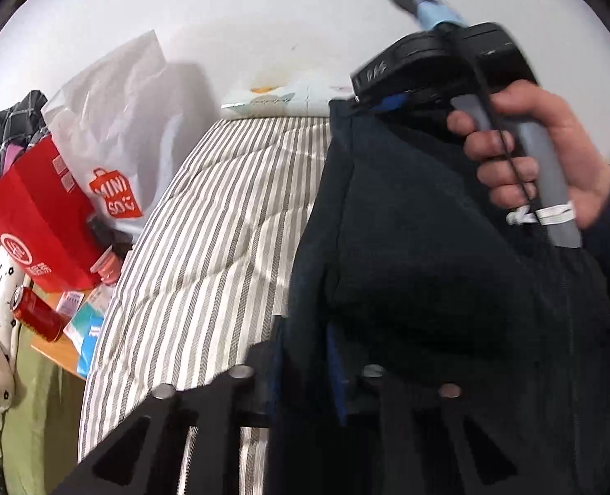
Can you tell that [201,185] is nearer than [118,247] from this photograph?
Yes

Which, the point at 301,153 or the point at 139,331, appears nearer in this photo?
the point at 139,331

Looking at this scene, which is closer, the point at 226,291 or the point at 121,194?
the point at 226,291

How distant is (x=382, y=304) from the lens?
0.12 m

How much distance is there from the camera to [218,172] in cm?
23.2

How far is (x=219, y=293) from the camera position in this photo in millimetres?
149

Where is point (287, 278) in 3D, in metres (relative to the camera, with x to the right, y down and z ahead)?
(-0.010, 0.019, 0.155)

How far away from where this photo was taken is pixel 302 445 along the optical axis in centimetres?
8.4

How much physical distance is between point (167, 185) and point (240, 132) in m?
0.14

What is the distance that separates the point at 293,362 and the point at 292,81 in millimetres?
359

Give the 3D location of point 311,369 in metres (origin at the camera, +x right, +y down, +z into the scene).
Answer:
(0.003, 0.051, 0.098)

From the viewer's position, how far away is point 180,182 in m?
0.23

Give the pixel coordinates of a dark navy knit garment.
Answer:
(432, 260)

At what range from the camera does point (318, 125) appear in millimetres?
297

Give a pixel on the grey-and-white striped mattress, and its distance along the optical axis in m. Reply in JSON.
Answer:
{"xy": [210, 235], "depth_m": 0.180}

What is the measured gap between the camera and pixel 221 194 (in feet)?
0.69

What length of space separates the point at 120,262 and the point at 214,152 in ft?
0.90

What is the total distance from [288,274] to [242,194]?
91 mm

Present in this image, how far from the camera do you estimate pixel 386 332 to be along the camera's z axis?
0.407 ft
